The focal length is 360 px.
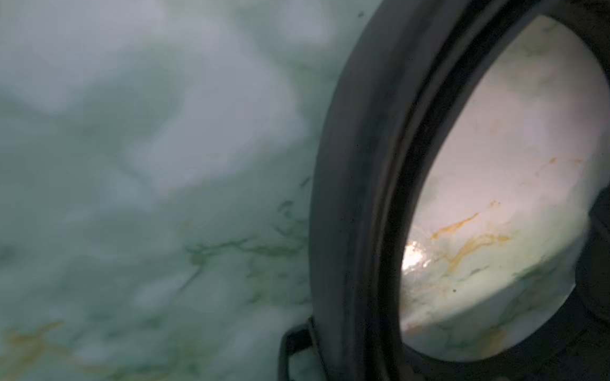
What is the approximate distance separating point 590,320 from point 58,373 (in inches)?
6.46

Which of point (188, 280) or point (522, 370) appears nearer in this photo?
point (188, 280)

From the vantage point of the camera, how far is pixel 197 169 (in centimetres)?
8.7

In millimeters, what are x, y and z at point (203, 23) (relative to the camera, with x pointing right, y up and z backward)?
(-20, 33, -82)

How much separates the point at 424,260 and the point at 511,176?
0.127 ft

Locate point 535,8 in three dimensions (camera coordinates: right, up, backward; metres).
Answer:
(0.047, 0.035, -0.065)

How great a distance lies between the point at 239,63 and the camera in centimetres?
8.4

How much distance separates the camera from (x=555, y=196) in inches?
4.35

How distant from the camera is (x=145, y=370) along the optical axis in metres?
0.095

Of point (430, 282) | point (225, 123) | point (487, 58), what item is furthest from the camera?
point (430, 282)

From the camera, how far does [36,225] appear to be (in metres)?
0.084

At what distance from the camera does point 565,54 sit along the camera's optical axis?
0.323 ft

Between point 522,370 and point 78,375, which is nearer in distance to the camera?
point 78,375

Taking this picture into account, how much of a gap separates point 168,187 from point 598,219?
0.457 ft

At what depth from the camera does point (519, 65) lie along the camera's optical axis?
9.6 centimetres

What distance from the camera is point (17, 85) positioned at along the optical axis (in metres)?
0.079

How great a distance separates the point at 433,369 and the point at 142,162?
0.327ft

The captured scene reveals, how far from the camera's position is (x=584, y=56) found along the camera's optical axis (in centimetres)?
10.0

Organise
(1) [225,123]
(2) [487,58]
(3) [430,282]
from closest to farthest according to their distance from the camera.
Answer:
1. (2) [487,58]
2. (1) [225,123]
3. (3) [430,282]

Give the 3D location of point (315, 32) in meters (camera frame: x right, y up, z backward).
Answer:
(0.003, 0.035, -0.086)

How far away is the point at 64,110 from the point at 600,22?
136 mm

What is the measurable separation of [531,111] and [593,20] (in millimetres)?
29
